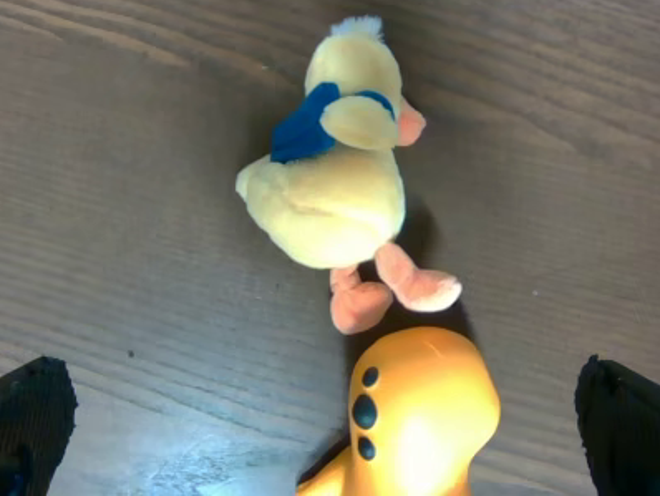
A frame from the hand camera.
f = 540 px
> The arm nudges the yellow plush duck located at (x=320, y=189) directly toward the orange toy animal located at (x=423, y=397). In which image direction does the yellow plush duck move, right or left?
right
> If the yellow plush duck is dragged toward the orange toy animal, which side of the yellow plush duck leads, left or right?
right
> Sliding a ruler held flat across the picture from its bottom edge upward, which of the yellow plush duck or the orange toy animal does the ruler reach first?
the orange toy animal
